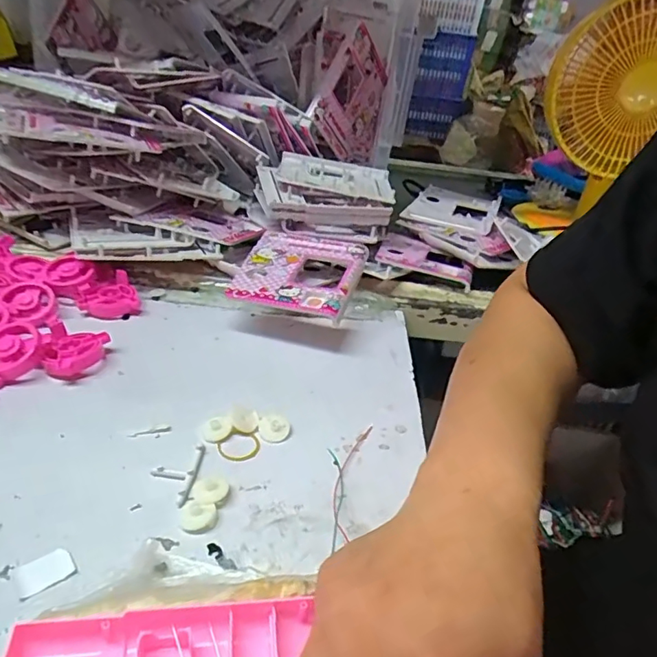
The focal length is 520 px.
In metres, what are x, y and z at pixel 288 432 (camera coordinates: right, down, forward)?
(-0.030, 0.078, 0.389)

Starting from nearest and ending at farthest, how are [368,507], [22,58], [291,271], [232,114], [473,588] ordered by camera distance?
1. [473,588]
2. [368,507]
3. [291,271]
4. [232,114]
5. [22,58]

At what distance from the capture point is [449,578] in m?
0.185

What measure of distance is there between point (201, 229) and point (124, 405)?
0.235m

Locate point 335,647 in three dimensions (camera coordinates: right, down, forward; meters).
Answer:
(0.003, 0.112, 0.181)

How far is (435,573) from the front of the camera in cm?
18.8

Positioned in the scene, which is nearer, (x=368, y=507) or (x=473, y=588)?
(x=473, y=588)

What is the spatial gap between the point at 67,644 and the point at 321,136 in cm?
62.5

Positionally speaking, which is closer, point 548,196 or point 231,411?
point 231,411

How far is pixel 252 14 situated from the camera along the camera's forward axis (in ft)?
2.478

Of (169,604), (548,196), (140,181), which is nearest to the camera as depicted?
(169,604)

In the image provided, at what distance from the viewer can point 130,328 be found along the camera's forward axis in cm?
48.8

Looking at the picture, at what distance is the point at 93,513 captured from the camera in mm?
322

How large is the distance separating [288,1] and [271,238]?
0.447m

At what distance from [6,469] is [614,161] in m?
0.751

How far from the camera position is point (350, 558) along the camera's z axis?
21.1 centimetres

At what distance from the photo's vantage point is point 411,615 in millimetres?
176

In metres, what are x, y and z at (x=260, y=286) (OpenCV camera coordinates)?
(-0.064, -0.039, 0.485)

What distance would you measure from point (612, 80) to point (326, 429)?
57.5 cm

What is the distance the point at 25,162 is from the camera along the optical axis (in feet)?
1.852

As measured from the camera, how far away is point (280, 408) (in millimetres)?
410

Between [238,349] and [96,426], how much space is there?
14.1cm
